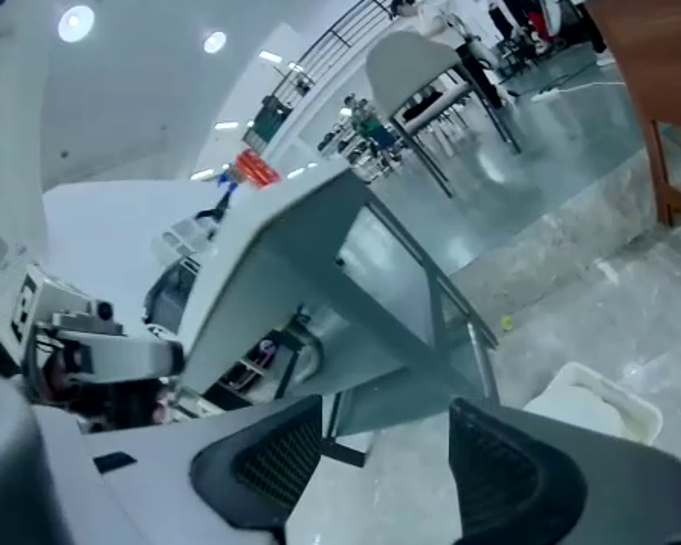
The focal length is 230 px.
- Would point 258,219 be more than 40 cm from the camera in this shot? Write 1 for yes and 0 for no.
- 0
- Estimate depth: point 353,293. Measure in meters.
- 0.282 m
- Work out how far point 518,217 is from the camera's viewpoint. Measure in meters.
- 0.603 m
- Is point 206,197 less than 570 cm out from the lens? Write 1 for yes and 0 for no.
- 1
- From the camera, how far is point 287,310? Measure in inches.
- 11.0 in
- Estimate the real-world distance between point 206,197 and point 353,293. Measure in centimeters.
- 462.0 cm
